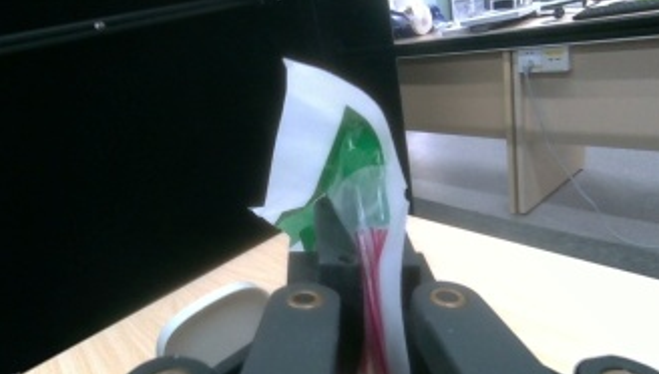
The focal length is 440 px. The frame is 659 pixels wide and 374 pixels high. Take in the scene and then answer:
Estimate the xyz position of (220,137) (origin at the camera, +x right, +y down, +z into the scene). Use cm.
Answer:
(-25.3, -11.3, 99.8)

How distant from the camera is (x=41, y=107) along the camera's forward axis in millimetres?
767

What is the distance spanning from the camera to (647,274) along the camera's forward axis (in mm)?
1323

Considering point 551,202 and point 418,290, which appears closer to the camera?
point 418,290

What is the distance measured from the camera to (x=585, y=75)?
142.8 centimetres

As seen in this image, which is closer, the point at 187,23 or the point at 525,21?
the point at 187,23

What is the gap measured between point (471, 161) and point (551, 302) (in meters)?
2.010

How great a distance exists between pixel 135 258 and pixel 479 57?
4.512ft

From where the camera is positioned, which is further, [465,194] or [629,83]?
[465,194]

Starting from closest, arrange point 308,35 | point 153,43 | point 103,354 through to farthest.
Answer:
point 103,354 < point 153,43 < point 308,35

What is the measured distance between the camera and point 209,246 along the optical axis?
1.011m

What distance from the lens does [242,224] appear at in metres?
1.064

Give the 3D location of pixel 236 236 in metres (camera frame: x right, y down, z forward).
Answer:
(-0.229, 0.121, 1.057)

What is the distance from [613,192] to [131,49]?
1816 millimetres

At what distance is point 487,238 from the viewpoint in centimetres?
56.1

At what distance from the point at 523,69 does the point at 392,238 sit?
167.3 centimetres

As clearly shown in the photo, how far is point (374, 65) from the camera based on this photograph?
4.350ft

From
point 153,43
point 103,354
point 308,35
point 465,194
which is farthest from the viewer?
point 465,194

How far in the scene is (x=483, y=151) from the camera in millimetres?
2454

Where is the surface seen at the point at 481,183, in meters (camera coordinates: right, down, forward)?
(0.716, -0.013, 2.106)

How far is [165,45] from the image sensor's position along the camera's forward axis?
36.04 inches

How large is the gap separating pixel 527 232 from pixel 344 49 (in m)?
0.972

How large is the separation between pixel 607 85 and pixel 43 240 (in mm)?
1578
